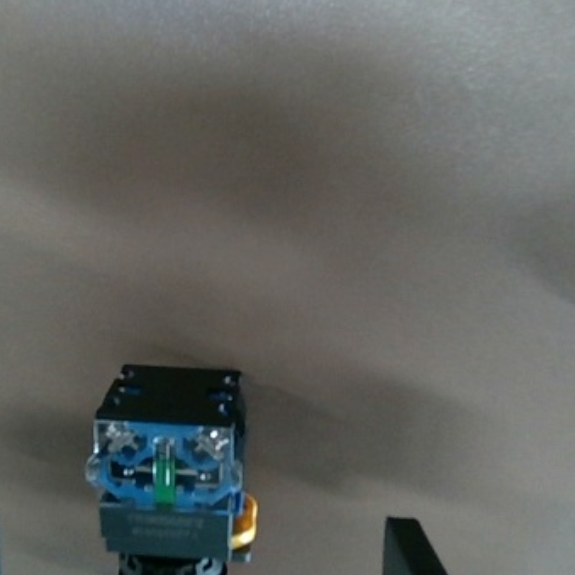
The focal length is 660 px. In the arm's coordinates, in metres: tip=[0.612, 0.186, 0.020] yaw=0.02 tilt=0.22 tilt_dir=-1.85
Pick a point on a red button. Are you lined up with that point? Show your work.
Red button: at (170, 518)
Spot straight below the gripper: (196, 531)
Error right in the image ≈ -0.005 m
Error up in the image ≈ 0.009 m
Image right, in the arm's axes = (cos(yaw), sin(yaw)) = (cos(0.02), sin(0.02)) = (1.000, 0.020)
Image up, in the arm's axes = (-sin(yaw), cos(yaw)) = (-0.020, 1.000)
Move = error right * image right + error up * image up = -0.005 * (1.000, 0.020) + 0.009 * (-0.020, 1.000) = (-0.005, 0.009) m
Target = tip + move = (0.612, 0.186) + (-0.005, 0.009) = (0.607, 0.195) m
Length of the move = sqrt((-0.005)^2 + 0.009^2) = 0.010 m
Lined up (within 0.02 m)? 0.010 < 0.02, so yes
